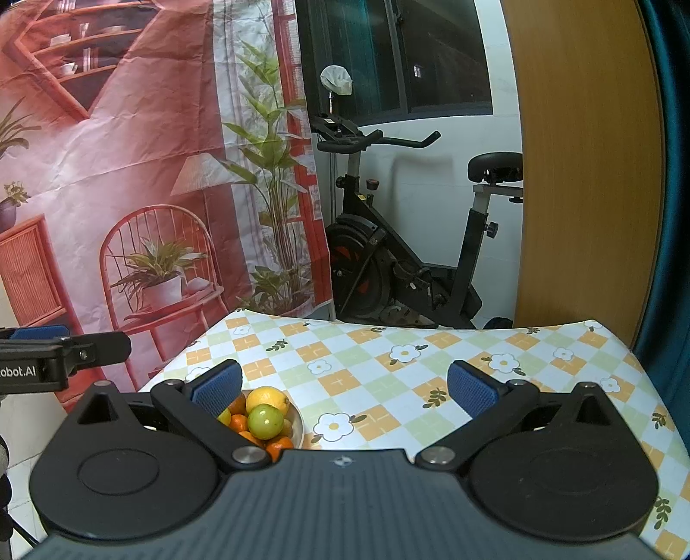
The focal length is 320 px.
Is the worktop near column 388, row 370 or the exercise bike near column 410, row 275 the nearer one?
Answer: the worktop
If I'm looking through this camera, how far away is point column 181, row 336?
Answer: 100.7cm
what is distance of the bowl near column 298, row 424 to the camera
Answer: 41.2cm
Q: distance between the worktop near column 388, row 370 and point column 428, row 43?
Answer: 148.9cm
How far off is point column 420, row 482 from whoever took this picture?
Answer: 4.9cm
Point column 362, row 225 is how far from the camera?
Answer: 133.9cm
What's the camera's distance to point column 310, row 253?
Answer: 133.3cm
